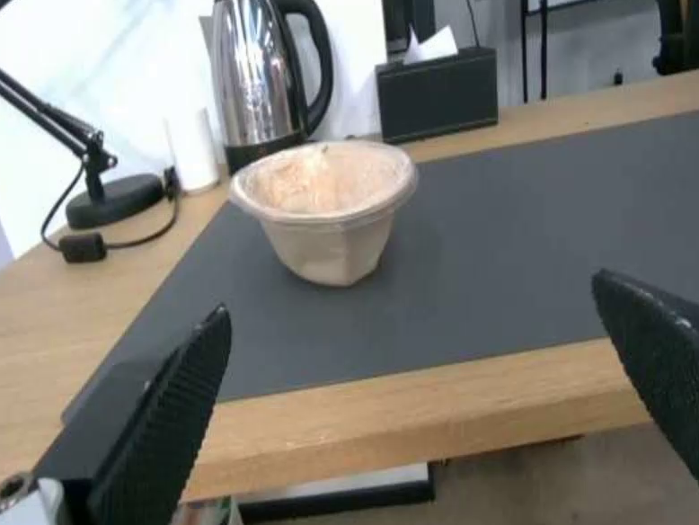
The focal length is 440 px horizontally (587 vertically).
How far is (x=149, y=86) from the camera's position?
2.961 feet

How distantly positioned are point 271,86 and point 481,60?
357 mm

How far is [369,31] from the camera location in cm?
83.2

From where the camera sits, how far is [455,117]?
752 millimetres

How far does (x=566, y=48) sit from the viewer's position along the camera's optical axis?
2623 mm

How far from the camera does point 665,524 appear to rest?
911mm

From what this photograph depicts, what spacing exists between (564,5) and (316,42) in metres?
2.323

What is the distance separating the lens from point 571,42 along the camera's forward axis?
2615mm

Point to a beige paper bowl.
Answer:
[327, 207]

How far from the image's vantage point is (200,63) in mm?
879

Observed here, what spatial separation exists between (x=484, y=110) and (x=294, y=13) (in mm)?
363

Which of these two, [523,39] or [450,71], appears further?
[523,39]

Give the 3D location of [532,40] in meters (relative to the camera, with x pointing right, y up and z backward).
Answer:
(1.107, 1.001, -2.566)

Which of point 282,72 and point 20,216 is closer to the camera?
point 282,72

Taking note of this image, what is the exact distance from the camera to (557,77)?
105.33 inches

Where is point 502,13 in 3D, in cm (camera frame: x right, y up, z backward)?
(90.9, 110.4, -252.4)

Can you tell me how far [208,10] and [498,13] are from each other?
85.31 inches
